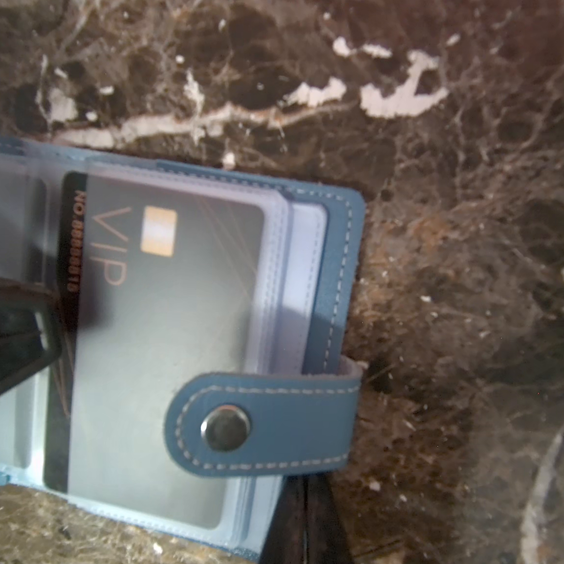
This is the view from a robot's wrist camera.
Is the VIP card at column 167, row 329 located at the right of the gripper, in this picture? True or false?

false

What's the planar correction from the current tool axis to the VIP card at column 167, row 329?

Left by 3.5 cm, up by 4.2 cm.

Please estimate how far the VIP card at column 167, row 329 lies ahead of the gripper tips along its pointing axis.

About 1.4 cm.

